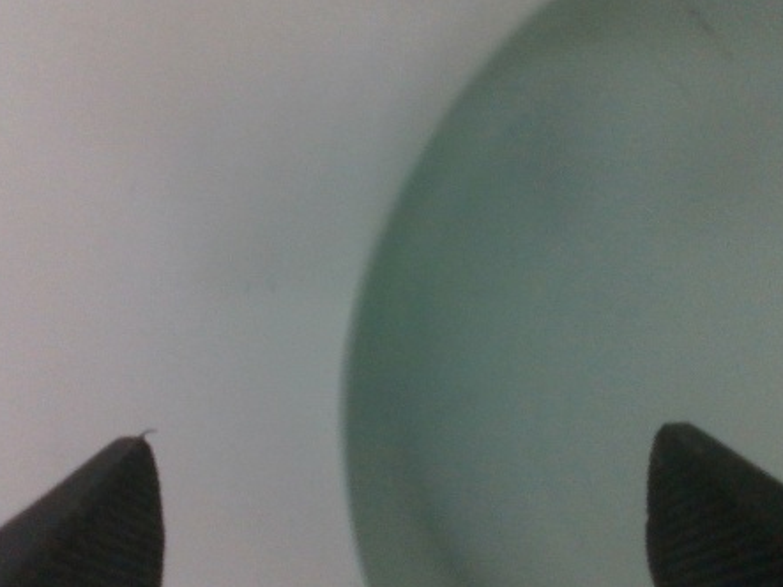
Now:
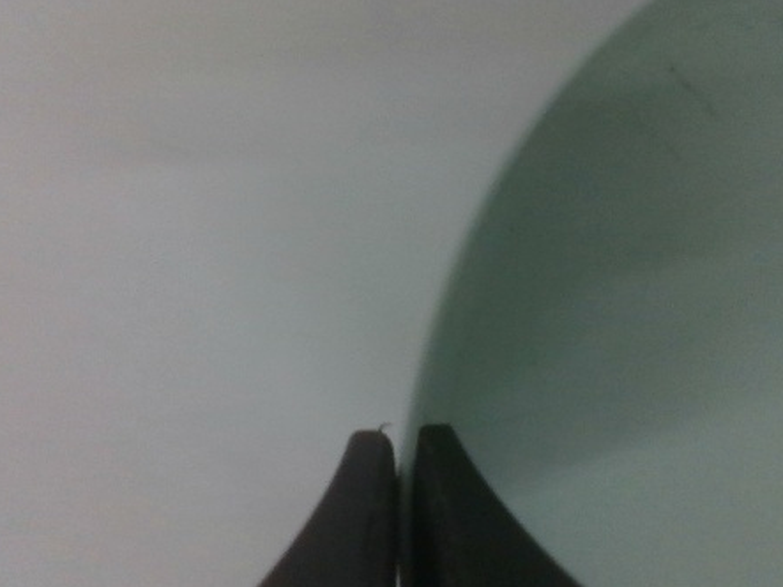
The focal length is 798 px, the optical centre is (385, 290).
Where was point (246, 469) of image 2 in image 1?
out of view
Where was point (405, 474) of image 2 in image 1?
on the gripper
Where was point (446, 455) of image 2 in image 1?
on the gripper
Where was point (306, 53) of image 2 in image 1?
out of view
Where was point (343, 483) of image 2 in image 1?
on the gripper
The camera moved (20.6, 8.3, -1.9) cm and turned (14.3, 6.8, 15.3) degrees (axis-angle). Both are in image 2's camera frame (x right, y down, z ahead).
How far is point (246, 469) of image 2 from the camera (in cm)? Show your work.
In image 1: out of view, so can't triangulate
Depth ≈ 20.7 cm
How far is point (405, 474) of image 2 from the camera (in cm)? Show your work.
In image 1: it moves with the camera, so can't triangulate
Depth ≈ 11.9 cm
